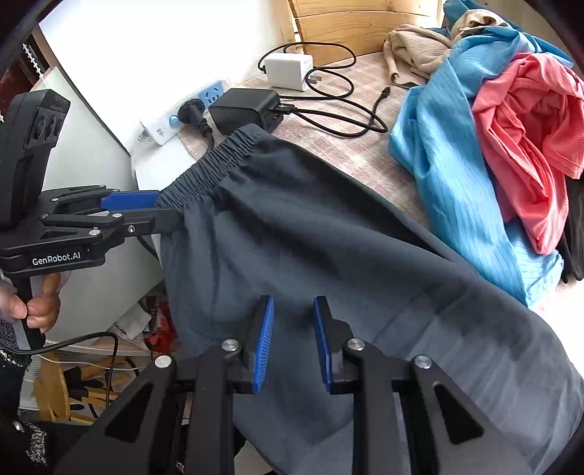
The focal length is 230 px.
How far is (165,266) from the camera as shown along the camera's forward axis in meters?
0.146

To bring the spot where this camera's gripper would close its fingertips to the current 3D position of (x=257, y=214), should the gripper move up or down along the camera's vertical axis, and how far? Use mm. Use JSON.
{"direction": "up", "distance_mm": 54}

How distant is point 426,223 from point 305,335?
0.114 metres

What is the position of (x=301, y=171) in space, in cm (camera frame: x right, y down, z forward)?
(0.7, -4.8, 14.9)

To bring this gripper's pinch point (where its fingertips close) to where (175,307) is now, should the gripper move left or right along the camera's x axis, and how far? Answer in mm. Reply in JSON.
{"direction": "left", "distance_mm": 79}

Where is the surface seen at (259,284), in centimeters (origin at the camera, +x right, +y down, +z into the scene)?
(-1.9, 2.5, 13.0)

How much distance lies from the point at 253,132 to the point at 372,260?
0.414 ft

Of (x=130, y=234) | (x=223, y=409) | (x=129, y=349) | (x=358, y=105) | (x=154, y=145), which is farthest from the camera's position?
(x=129, y=349)

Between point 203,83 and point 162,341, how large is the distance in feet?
2.607

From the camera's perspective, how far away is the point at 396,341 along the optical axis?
108 millimetres

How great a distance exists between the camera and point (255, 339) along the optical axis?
82 millimetres

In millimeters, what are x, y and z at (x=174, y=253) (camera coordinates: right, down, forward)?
(-87, 8, 150)

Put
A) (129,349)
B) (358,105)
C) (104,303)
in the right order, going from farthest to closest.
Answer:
(129,349)
(104,303)
(358,105)

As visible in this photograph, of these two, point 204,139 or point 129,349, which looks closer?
point 204,139

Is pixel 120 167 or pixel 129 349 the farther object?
pixel 129 349

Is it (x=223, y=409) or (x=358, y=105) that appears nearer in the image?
(x=223, y=409)

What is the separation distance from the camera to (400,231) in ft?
0.412

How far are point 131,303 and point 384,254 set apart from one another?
657mm

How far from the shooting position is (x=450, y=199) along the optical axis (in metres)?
0.117

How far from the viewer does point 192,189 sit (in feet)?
0.517

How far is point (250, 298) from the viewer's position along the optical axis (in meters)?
0.127

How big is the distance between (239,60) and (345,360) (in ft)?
1.215

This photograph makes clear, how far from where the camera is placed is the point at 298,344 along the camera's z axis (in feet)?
0.380

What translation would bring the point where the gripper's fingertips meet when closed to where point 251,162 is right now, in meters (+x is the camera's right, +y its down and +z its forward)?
(-0.031, -0.095, 0.027)

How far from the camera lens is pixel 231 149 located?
0.517ft

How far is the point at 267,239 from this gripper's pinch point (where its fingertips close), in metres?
0.043

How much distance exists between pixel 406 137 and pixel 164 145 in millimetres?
265
